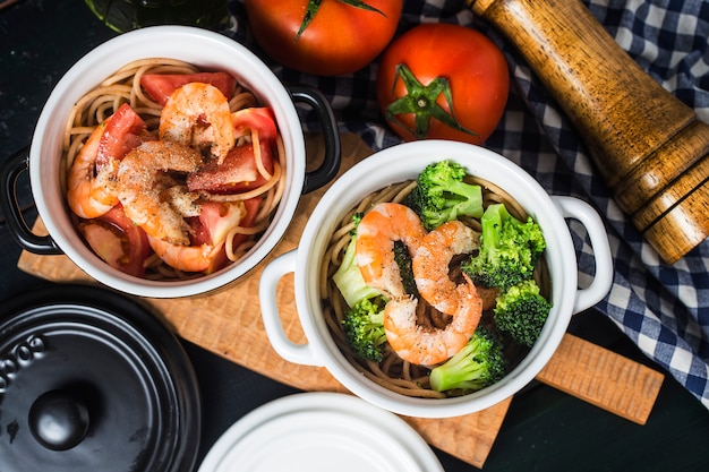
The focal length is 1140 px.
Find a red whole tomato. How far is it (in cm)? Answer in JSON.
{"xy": [443, 84], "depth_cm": 63.8}
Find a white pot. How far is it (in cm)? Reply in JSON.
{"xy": [402, 171], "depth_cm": 61.5}
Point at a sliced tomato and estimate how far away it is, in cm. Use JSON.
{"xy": [177, 80], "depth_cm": 62.3}
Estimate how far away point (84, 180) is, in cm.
61.1
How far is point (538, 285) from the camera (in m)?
0.616
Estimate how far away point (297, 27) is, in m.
0.632
